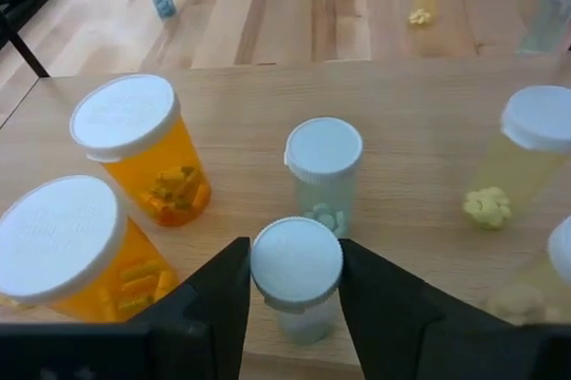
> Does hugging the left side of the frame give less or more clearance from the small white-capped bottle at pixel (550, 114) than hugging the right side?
More
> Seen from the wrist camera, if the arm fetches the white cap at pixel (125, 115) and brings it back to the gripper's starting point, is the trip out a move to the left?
Yes
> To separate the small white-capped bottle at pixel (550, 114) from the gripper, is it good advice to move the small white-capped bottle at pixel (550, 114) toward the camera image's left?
No
